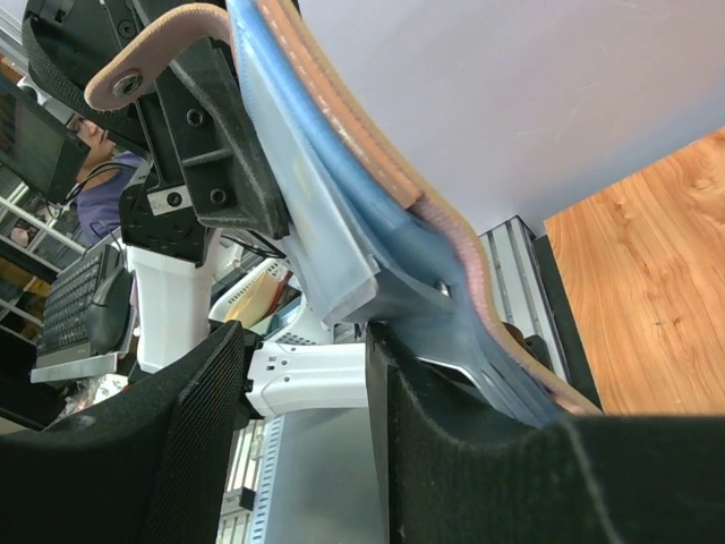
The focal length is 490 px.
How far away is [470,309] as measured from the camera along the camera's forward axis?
0.109 metres

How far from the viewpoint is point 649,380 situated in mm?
466

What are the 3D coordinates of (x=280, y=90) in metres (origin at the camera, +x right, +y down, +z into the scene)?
(-0.017, -0.037, 0.097)

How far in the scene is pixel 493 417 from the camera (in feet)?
0.256

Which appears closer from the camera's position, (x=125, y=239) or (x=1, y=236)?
(x=125, y=239)

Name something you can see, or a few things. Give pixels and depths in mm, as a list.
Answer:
- protruding credit cards (337, 238): 107 mm

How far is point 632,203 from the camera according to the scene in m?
0.592

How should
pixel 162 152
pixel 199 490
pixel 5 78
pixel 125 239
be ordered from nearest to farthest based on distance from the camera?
pixel 199 490, pixel 162 152, pixel 125 239, pixel 5 78

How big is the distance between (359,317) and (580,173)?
618 mm

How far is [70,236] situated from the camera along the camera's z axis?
3876mm

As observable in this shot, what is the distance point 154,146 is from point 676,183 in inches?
22.63

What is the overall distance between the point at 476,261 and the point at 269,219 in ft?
0.176

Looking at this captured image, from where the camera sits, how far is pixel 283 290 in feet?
3.118

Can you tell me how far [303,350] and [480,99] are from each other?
1.206 feet

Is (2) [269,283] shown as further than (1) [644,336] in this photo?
Yes

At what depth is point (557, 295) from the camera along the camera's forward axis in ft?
1.952

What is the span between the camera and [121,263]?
568 millimetres

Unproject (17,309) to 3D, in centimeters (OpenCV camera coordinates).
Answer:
(-302.4, 33.4, 402.1)
